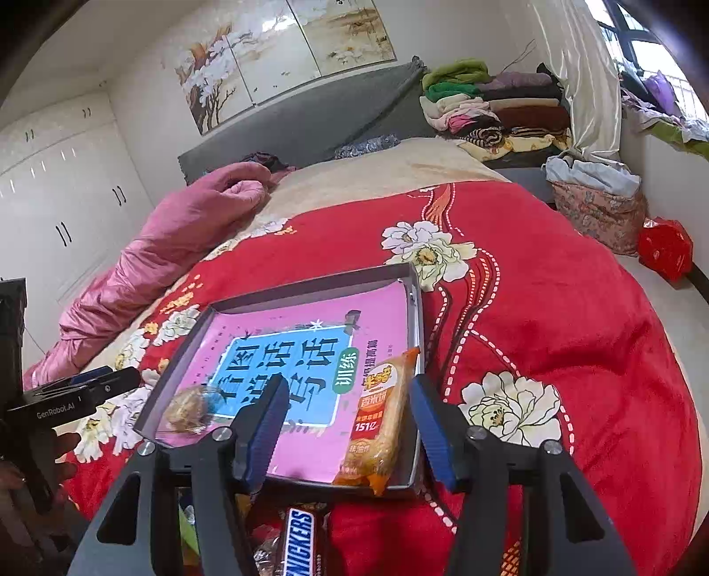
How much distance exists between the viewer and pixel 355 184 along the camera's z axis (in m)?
0.82

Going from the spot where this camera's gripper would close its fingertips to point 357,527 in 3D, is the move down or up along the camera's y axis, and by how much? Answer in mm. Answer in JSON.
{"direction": "down", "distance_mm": 100}

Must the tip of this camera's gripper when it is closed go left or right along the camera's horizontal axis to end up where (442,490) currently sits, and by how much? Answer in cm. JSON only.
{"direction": "right", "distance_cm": 5.7}

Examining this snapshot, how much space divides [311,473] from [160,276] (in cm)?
75.7

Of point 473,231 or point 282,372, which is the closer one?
point 282,372

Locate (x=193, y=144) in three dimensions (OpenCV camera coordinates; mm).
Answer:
(-1454, -1527, 1855)

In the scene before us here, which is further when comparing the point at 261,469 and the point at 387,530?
the point at 387,530

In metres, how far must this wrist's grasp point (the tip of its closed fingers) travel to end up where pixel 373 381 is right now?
0.06

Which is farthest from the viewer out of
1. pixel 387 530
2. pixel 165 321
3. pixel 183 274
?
pixel 183 274

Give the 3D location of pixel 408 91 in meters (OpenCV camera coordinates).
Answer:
(0.396, -1.519, 1.414)

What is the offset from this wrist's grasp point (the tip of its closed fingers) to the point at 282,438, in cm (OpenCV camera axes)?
(-5.7, 6.8, 6.9)

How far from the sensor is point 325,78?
1.53 metres

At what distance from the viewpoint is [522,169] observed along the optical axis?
1083 millimetres

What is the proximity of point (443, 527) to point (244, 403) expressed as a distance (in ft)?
0.67

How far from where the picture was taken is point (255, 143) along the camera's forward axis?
1756mm

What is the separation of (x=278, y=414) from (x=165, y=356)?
0.34 meters

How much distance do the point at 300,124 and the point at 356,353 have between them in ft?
6.69

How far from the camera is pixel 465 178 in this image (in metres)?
0.58

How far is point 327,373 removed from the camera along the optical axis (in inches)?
9.47

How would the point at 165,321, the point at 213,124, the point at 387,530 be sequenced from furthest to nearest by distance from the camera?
1. the point at 213,124
2. the point at 165,321
3. the point at 387,530

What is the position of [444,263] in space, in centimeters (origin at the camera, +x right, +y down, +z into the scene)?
(11.0, -5.5, 30.4)

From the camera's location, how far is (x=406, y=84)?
1.38m

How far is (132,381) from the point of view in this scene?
167 mm

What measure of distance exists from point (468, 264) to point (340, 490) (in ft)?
0.84

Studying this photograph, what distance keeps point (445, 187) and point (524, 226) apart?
0.828 ft

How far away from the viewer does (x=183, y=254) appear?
2.373 feet

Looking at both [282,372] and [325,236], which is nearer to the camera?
[282,372]
